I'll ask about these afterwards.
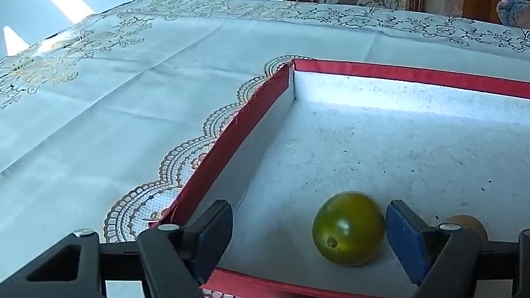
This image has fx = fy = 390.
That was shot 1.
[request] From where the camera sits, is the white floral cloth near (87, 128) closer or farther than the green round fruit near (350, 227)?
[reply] farther
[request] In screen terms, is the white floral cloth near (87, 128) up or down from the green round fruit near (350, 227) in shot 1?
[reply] up
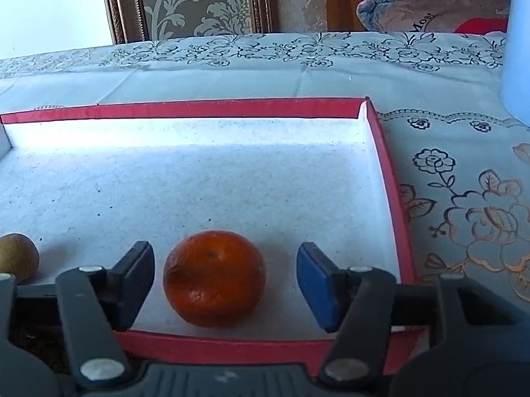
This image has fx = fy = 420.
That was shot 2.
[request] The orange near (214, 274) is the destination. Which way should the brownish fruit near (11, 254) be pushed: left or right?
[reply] right
